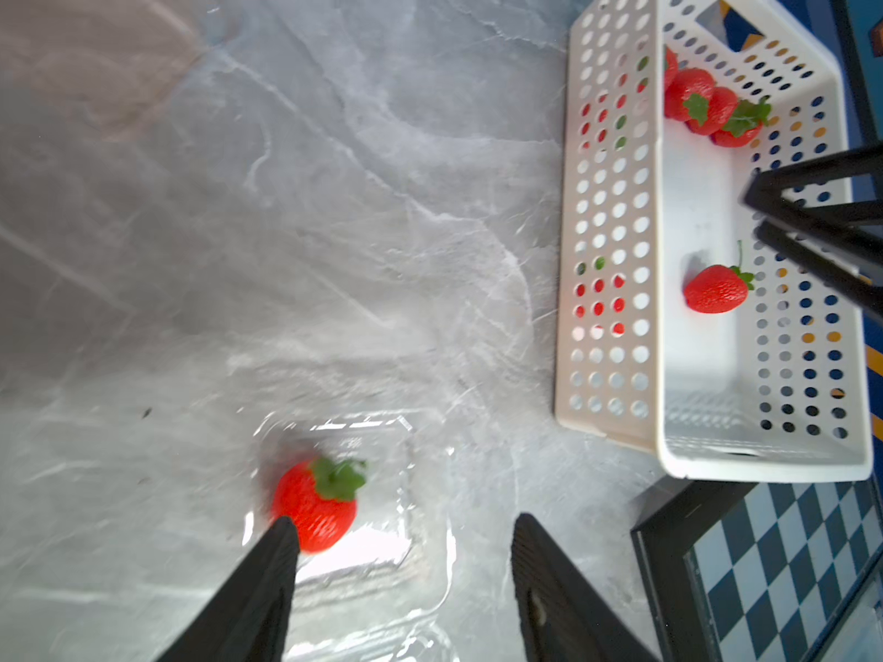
> What's the sideways correction so the jaws line up with the white perforated basket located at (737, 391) (mm)?
324 mm to the right
> In the approach direction, what's the distance between the fingertips and the white perforated basket (mm)?
236 mm
